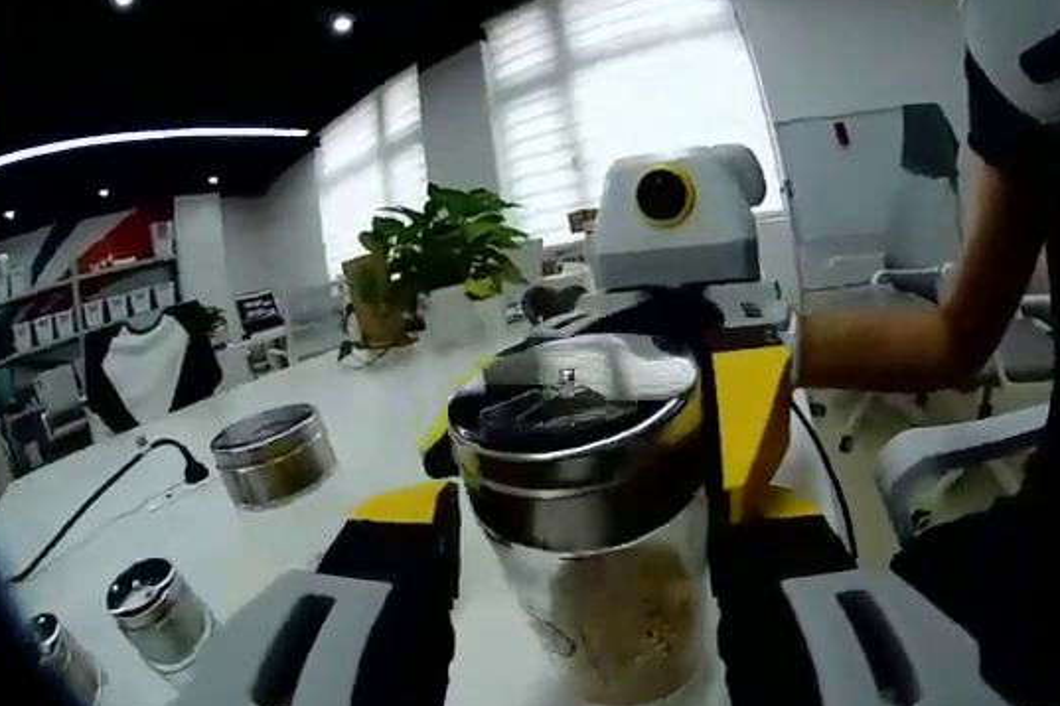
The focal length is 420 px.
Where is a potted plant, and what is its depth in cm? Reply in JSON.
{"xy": [445, 251], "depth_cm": 84.5}
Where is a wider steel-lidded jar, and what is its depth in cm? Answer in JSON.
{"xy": [577, 432], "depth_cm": 6.6}
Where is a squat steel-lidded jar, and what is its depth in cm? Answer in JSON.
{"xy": [273, 454], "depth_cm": 11.2}
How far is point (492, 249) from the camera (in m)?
0.933
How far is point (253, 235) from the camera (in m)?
4.016
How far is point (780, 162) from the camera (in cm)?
182.9
